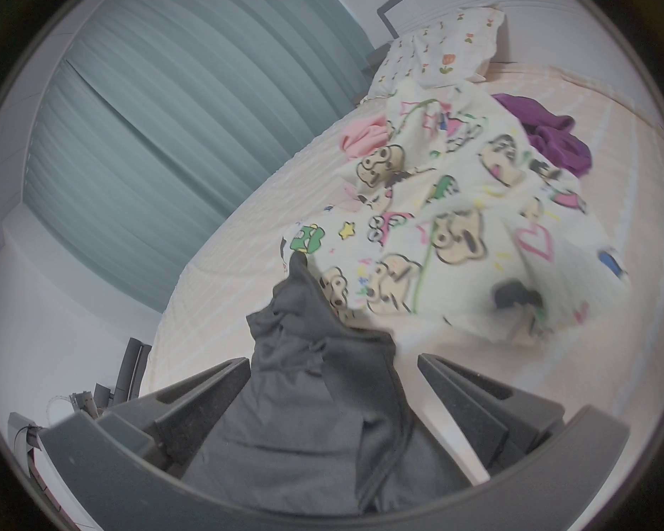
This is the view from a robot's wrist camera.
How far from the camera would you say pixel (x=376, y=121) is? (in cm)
approximately 18.8 centimetres
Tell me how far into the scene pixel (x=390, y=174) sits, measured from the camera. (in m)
approximately 0.167 metres
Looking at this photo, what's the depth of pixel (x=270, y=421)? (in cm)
approximately 14.7 centimetres
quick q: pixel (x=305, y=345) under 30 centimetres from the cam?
yep
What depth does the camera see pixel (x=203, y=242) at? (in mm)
approximately 1385 millimetres
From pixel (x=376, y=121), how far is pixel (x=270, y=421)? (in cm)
approximately 35.7 centimetres
